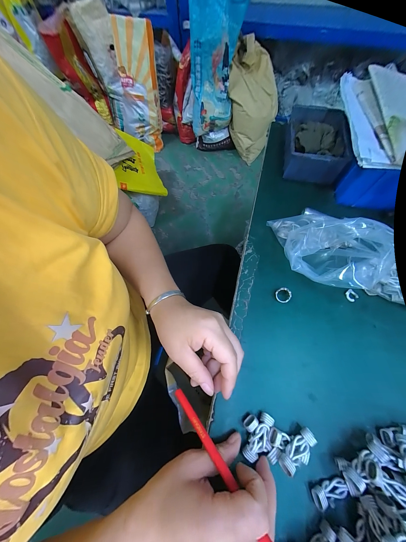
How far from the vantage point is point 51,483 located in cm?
14.4

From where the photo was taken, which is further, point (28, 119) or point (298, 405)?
point (298, 405)

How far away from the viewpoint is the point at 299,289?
10.39 inches

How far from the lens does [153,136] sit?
5.156ft

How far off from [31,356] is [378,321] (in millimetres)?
384

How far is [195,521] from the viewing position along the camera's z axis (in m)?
0.136

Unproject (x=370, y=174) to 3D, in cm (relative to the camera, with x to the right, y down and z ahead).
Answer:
(23.8, -13.7, 26.1)

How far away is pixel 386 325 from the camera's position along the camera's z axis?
0.247 m

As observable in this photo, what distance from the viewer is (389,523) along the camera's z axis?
0.157 m

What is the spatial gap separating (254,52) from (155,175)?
83.4cm

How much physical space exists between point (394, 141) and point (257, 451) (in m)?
0.395

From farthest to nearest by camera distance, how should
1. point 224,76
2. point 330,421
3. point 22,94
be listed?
point 224,76 → point 330,421 → point 22,94

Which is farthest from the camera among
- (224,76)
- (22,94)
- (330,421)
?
(224,76)

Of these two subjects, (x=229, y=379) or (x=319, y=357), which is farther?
(x=319, y=357)

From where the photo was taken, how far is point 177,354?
0.192 metres

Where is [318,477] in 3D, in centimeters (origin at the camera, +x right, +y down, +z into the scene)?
(11.9, 21.3, 18.9)

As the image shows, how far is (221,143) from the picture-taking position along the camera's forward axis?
1.404 m

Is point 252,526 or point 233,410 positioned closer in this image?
point 252,526

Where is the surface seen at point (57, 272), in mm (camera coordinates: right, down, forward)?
(-113, 1, 142)

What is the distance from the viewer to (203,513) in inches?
5.41

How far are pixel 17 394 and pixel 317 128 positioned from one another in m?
0.508

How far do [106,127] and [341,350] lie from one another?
4.658 ft

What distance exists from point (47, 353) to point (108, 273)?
80 millimetres
